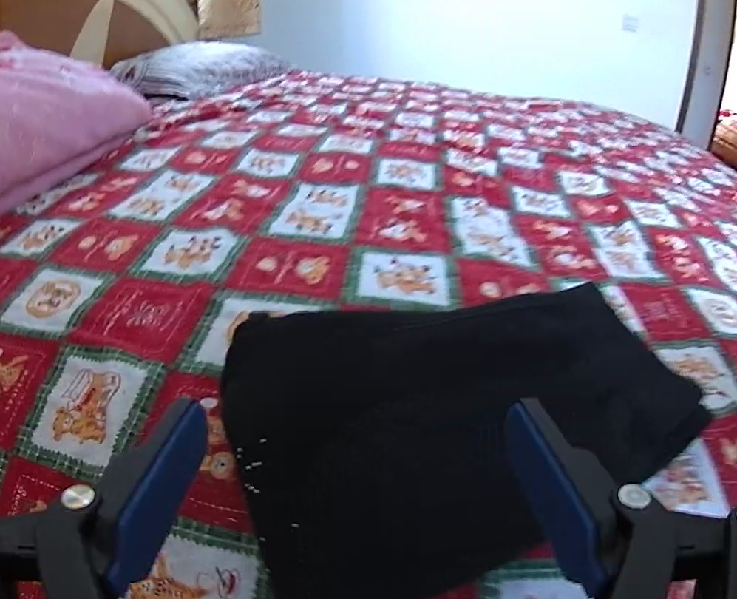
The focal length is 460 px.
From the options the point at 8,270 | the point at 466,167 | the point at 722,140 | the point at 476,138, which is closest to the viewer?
the point at 8,270

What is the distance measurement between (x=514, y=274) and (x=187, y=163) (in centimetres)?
46.4

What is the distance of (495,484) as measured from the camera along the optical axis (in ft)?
0.71

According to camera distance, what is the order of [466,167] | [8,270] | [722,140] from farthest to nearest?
1. [722,140]
2. [466,167]
3. [8,270]

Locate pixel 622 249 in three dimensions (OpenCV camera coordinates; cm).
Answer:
(31.3, -5.9, 49.1)

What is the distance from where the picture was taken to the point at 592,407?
251mm

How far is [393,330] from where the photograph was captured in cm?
26.4

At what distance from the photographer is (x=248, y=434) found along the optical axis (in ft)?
0.68

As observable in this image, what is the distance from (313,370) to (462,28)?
2.32 meters

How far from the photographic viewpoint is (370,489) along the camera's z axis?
0.21 m

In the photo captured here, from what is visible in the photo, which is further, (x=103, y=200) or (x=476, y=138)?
(x=476, y=138)

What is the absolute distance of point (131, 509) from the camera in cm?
6.7

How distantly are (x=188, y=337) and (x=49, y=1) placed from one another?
41.63 inches

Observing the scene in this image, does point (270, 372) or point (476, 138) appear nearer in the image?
point (270, 372)

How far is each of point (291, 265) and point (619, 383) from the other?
278 mm

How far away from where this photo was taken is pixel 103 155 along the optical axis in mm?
603

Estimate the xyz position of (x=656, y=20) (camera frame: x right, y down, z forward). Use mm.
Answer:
(1608, -1506, 1749)

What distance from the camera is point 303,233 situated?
0.44 metres

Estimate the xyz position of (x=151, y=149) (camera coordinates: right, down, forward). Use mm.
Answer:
(-346, -238, 632)

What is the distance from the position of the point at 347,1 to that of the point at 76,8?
154.7cm

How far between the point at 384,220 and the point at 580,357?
0.887 feet

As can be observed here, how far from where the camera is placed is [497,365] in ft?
0.87

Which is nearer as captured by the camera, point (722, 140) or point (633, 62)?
point (633, 62)
